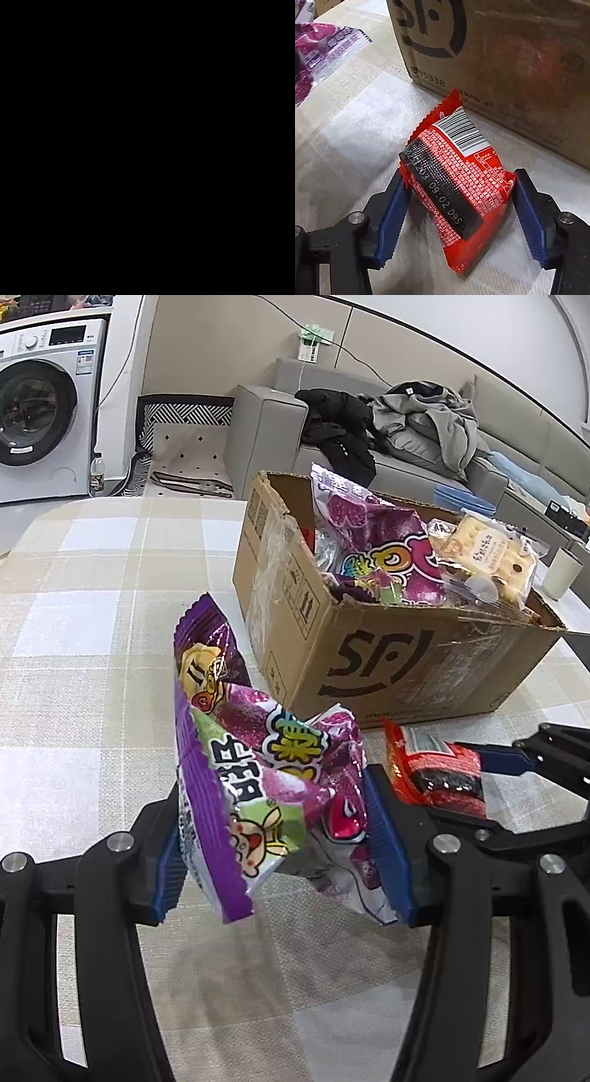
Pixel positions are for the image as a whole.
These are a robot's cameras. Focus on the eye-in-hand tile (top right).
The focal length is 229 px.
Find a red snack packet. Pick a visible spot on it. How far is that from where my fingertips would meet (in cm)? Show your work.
Where the fingertips would meet: pixel (462, 180), depth ≈ 12.9 cm
Red snack packet: pixel (460, 180), depth ≈ 9.8 cm
Forward = object depth - fingertip depth = 9.8 - 12.9 = -3.1 cm
Right of the fingertips ≈ -0.1 cm
Down from the fingertips ≈ -0.9 cm
Straight-line distance = √(forward² + right² + down²) = √((-3.1)² + (-0.1)² + (-0.9)²) = 3.2 cm
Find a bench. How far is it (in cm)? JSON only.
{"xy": [308, 180], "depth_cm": 14.2}
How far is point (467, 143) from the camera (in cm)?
10.7
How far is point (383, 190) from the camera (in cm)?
14.0
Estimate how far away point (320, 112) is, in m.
0.180
